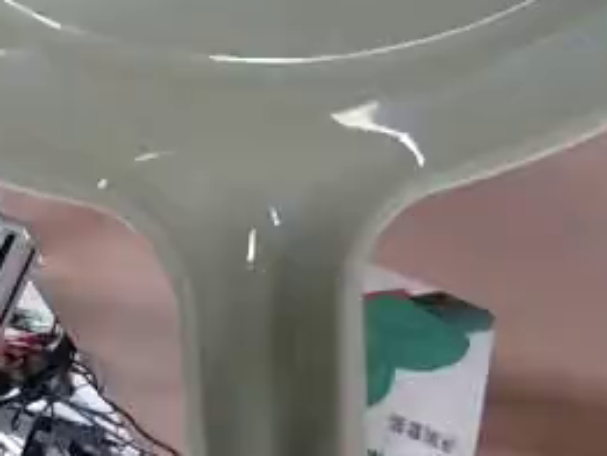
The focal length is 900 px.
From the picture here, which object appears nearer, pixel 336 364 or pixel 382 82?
pixel 336 364

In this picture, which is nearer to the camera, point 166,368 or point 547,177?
point 547,177

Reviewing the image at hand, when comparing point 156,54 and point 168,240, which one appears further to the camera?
point 156,54

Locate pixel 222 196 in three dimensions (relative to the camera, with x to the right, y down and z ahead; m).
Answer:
(-0.013, -0.005, 0.145)

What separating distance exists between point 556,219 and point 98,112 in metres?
0.58

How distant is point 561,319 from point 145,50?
27.75 inches

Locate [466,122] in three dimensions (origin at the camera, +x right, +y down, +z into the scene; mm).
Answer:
(28, -18, 154)

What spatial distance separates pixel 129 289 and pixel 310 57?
82.9 centimetres

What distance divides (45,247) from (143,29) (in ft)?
2.63

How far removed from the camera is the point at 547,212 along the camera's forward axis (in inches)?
27.30

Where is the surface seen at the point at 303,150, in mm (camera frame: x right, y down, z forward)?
(0, -14, 157)

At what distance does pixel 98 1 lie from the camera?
0.609ft

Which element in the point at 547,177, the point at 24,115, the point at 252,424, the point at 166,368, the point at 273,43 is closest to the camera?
the point at 252,424

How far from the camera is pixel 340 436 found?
136 mm

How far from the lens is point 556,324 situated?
32.69 inches

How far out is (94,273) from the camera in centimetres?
97.0

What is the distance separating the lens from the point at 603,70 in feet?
0.48

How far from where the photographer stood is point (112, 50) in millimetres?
184

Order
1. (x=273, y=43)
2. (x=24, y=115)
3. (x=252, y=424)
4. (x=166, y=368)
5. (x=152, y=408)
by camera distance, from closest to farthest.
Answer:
(x=252, y=424) → (x=24, y=115) → (x=273, y=43) → (x=166, y=368) → (x=152, y=408)

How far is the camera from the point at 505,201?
693 mm

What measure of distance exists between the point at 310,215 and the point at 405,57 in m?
0.05

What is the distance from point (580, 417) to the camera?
98.8cm
